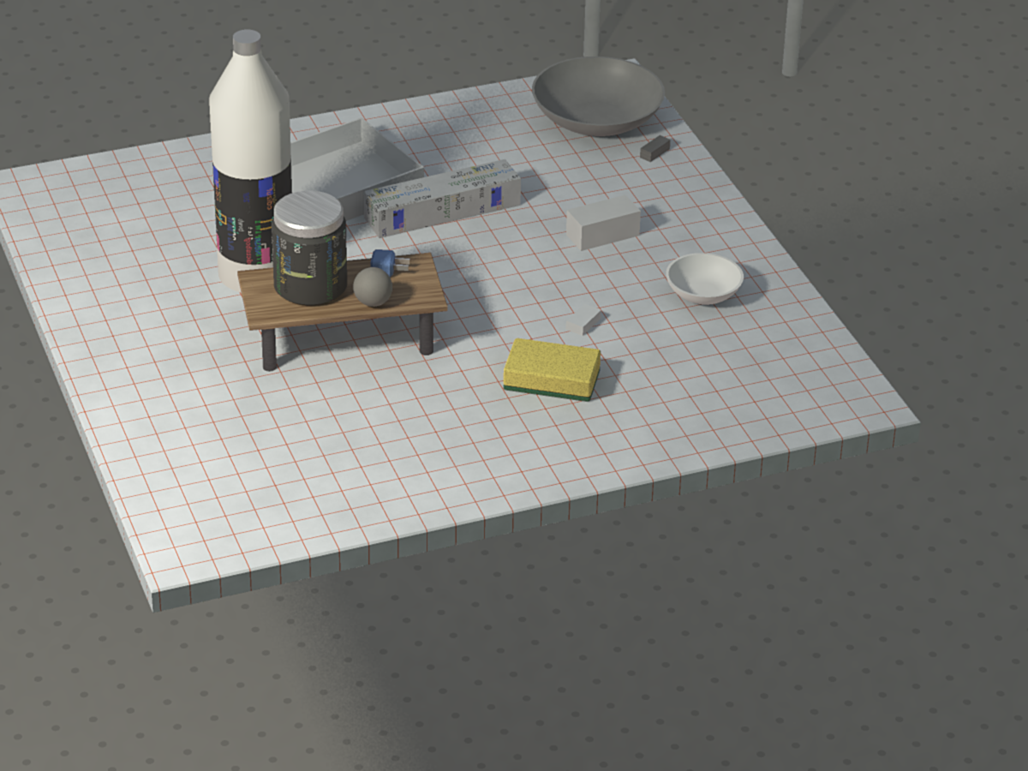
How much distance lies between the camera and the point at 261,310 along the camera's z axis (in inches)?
126.49

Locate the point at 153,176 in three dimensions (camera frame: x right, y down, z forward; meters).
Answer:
(-0.434, -0.252, 3.548)

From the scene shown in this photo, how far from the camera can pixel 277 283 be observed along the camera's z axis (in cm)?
322.1

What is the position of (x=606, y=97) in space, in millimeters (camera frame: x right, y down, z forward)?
(116, -363, 3704)

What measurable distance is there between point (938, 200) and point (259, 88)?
2282 mm

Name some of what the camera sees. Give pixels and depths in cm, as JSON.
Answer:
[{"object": "block", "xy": [654, 148], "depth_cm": 359.2}, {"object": "jar", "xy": [309, 248], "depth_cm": 316.9}]

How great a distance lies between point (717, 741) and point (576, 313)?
101.9 centimetres

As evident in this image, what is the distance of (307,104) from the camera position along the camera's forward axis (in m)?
5.467

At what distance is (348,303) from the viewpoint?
3226mm

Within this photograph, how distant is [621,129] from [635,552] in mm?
1023

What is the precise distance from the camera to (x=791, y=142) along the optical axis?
5392 millimetres

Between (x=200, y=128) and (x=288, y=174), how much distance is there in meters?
2.141

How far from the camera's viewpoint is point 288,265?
10.463 ft

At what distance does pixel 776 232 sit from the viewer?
16.909 feet

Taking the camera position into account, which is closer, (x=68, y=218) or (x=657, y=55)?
(x=68, y=218)

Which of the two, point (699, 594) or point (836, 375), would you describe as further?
point (699, 594)

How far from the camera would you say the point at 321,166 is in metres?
3.566

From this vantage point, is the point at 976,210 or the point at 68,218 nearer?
the point at 68,218
